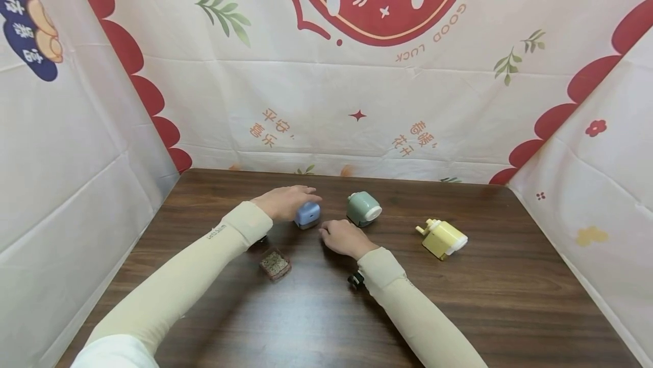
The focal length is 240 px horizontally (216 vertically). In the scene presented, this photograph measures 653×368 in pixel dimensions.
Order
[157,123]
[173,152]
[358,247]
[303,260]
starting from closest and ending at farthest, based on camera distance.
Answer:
1. [358,247]
2. [303,260]
3. [157,123]
4. [173,152]

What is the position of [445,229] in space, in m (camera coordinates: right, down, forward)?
(0.278, 0.108, 0.523)

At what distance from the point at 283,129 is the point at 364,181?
0.295 m

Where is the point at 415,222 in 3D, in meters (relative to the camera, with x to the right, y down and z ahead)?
(0.257, 0.112, 0.633)

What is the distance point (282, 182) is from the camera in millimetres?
725

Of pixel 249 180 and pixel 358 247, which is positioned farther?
pixel 249 180

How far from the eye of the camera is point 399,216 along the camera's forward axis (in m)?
0.643

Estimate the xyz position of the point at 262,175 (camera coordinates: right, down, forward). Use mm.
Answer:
(-166, -29, 736)

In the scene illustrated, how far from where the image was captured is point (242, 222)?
38.9cm

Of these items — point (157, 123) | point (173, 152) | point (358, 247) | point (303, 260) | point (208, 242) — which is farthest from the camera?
point (173, 152)

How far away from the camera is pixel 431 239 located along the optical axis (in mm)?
545

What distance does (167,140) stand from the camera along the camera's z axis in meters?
0.654

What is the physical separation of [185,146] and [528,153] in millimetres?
939

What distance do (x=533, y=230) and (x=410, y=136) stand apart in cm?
41.4

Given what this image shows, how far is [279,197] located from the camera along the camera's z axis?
460mm

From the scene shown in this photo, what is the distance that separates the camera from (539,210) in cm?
63.8

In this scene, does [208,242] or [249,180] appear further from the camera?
[249,180]

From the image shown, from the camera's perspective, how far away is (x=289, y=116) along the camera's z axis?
0.601 m

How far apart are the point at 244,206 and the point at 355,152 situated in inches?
15.07

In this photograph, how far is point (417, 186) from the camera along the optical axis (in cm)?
73.6

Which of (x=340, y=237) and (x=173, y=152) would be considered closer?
(x=340, y=237)

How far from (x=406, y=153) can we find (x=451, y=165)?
147 mm

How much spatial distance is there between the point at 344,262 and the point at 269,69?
0.492m
